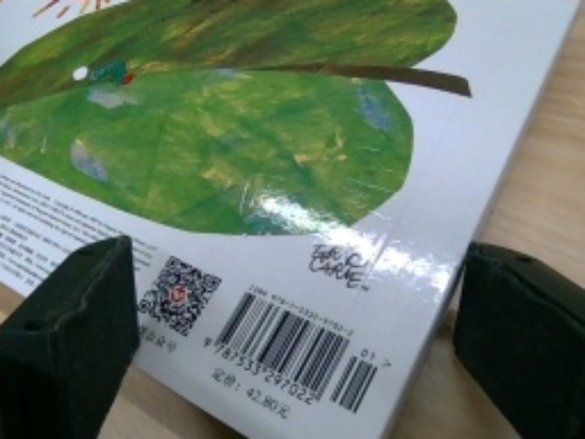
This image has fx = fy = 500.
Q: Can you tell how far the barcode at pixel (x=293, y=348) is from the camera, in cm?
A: 9.0 centimeters
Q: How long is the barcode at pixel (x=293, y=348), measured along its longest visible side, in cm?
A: 2.1 centimeters
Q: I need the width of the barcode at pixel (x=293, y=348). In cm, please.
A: 1.1 centimeters
